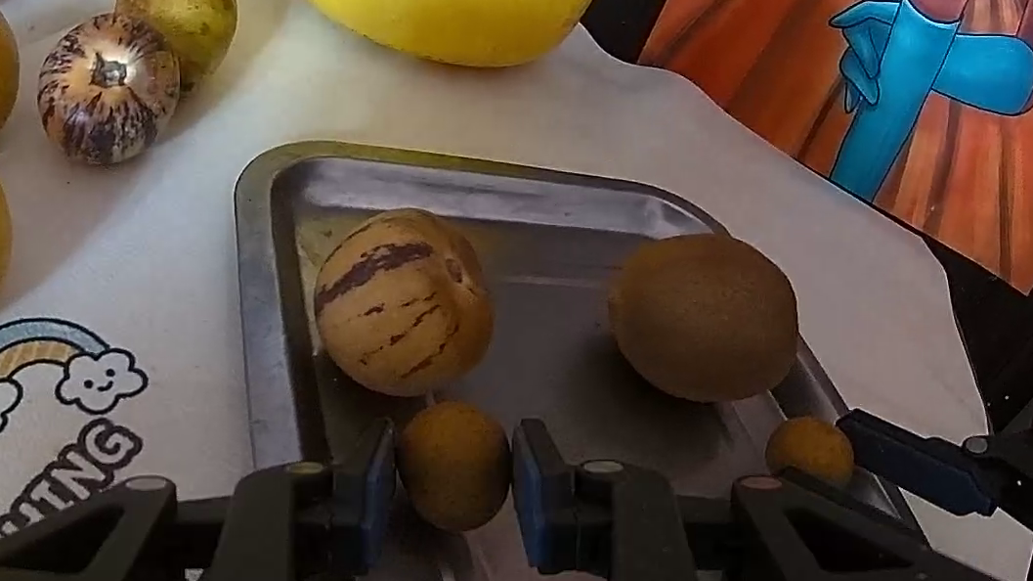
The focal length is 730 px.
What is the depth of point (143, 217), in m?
0.217
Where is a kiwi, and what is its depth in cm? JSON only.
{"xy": [703, 314], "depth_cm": 21.2}
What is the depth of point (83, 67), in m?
0.204
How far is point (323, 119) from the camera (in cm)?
29.3
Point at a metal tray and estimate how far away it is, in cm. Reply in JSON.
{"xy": [551, 234], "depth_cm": 28.1}
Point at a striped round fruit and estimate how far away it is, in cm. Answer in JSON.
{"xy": [405, 314], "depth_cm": 17.1}
